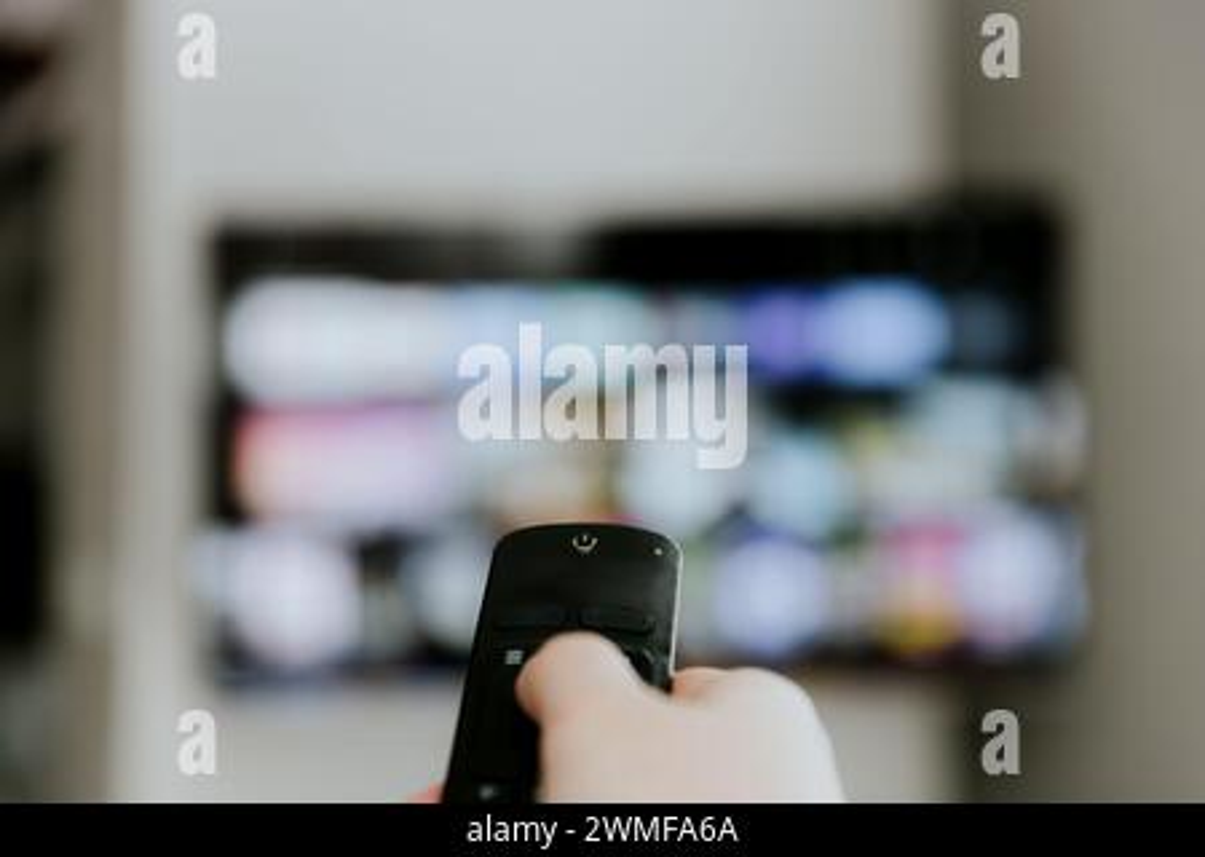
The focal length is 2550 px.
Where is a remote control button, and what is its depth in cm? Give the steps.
Position in the image: (617, 619)
Opposite edges: (582, 617), (654, 625)
Span in pixels = sqrt((654 - 582)**2 + (625 - 617)**2) = 72 px
Physical span ~ 1.5 cm
Distance from the camera = focal length * physical span / span in pixels = 2550 * 1.5 / 72 = 53.1 cm
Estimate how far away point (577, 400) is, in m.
0.623
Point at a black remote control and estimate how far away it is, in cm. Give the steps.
Position in the image: (539, 611)
Opposite edges: (445, 802), (635, 528)
Span in pixels = sqrt((635 - 445)**2 + (802 - 528)**2) = 333 px
Physical span ~ 7.0 cm
Distance from the camera = focal length * physical span / span in pixels = 2550 * 7.0 / 333 = 53.6 cm
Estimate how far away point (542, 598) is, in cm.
54.0
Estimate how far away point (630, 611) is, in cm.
53.0
